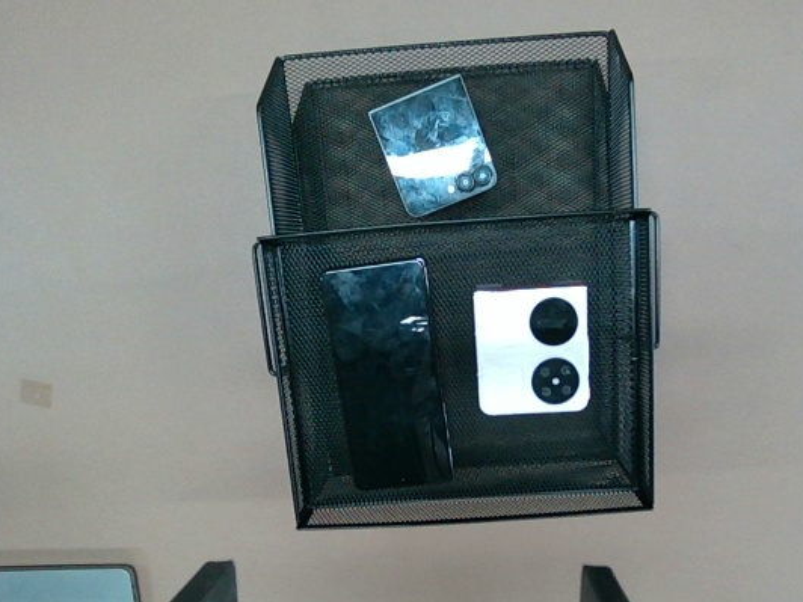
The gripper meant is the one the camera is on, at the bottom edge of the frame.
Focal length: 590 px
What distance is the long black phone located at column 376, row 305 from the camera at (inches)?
15.3 in.
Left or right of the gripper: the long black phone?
Left.
